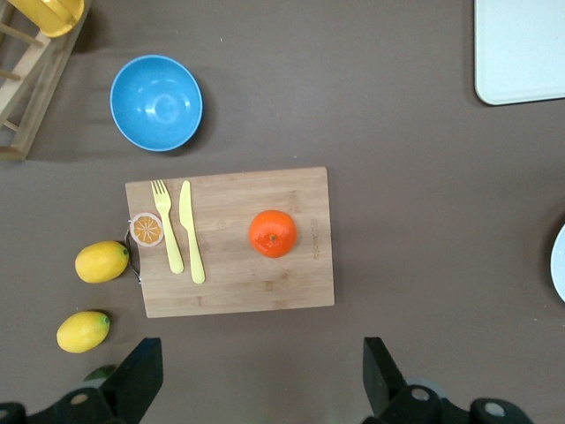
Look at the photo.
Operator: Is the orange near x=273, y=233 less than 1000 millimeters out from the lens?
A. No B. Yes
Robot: B. Yes
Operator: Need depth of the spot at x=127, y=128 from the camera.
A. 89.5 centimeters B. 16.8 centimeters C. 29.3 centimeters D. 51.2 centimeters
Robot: D. 51.2 centimeters
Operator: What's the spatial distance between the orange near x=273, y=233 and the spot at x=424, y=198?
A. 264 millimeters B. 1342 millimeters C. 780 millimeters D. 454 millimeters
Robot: A. 264 millimeters
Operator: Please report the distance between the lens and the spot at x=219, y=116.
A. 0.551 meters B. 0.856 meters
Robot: A. 0.551 meters
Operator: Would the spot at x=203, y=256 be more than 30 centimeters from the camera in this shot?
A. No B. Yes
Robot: B. Yes
